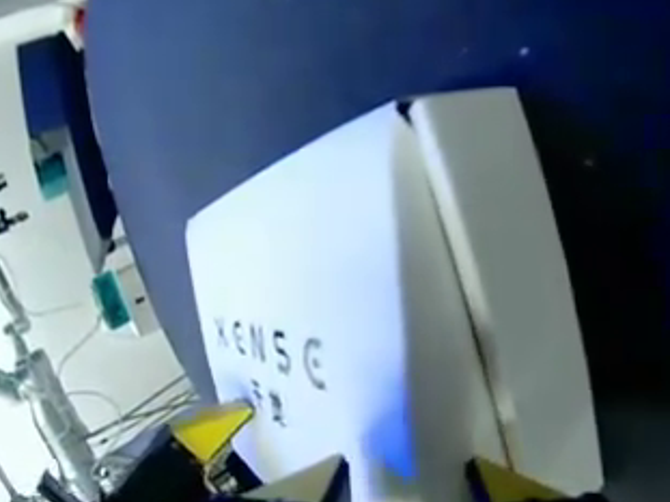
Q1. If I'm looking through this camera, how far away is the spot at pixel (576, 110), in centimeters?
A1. about 10.0 cm

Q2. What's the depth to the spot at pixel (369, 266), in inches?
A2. about 4.0 in

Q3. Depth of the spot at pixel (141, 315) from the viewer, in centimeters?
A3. about 261.4 cm

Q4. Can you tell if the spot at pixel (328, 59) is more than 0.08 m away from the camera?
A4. yes

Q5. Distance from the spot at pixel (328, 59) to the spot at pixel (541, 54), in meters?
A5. about 0.092 m

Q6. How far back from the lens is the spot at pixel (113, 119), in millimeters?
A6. about 559 mm

